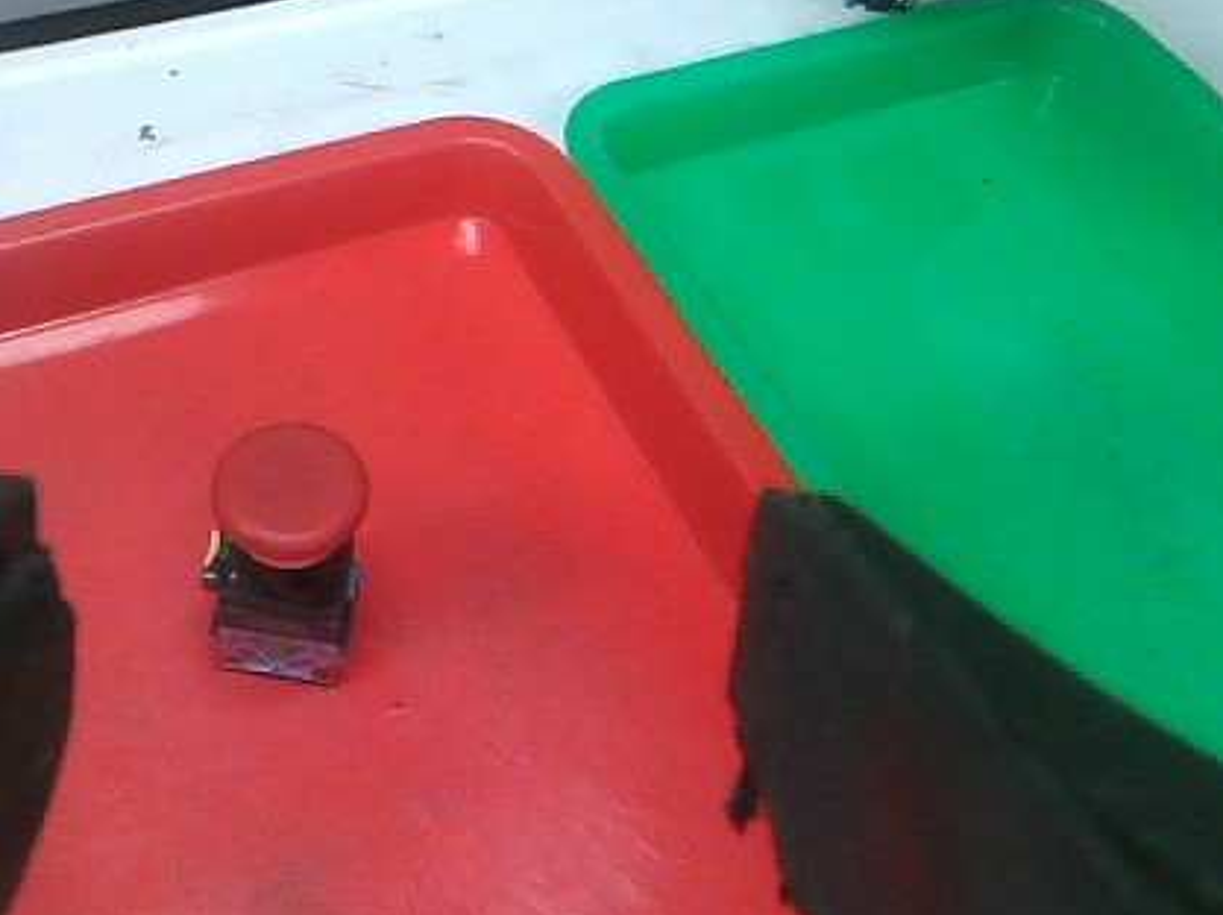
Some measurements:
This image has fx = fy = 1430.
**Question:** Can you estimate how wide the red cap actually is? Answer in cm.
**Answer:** 3.7 centimetres

